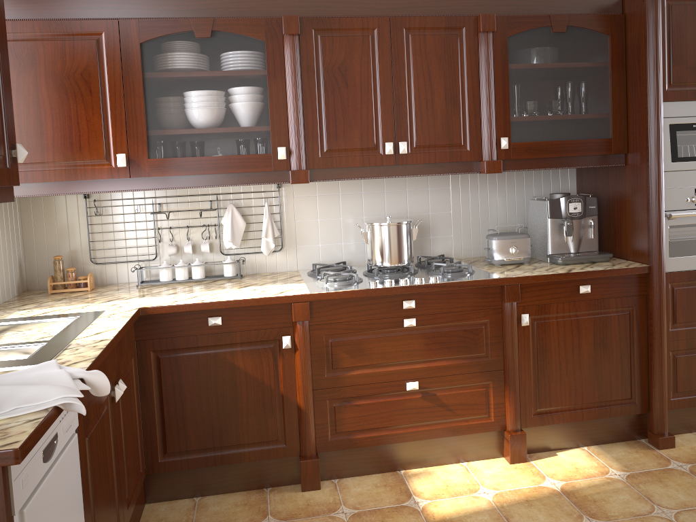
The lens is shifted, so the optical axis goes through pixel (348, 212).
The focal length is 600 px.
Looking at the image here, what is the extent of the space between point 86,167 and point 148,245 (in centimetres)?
60

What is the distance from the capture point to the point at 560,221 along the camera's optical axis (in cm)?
284

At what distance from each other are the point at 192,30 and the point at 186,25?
0.03 m

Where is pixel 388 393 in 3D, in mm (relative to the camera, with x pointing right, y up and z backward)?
(170, -763, -2532)

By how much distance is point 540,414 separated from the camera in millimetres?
2648

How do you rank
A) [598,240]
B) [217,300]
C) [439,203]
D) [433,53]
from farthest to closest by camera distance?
1. [439,203]
2. [598,240]
3. [433,53]
4. [217,300]

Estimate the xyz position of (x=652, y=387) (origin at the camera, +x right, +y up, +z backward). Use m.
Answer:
(1.36, -0.77, -2.67)

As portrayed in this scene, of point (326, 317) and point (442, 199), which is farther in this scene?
point (442, 199)

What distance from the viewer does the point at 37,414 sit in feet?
4.16

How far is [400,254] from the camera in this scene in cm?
270

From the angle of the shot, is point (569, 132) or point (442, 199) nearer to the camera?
point (569, 132)

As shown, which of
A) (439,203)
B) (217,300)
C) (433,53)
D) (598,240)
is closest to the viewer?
(217,300)

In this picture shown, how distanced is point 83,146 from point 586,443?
2.52 m

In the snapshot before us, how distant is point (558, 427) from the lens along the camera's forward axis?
2684 mm

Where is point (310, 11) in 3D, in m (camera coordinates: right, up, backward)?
(-0.16, 0.84, -2.52)

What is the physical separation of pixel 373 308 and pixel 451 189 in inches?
36.3

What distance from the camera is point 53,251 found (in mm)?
2829

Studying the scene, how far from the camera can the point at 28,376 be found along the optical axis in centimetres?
143

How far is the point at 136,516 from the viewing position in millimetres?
2251

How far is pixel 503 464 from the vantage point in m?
2.59

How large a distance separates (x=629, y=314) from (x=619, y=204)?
53cm

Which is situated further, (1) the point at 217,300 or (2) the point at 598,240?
(2) the point at 598,240

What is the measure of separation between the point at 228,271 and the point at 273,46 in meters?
1.06
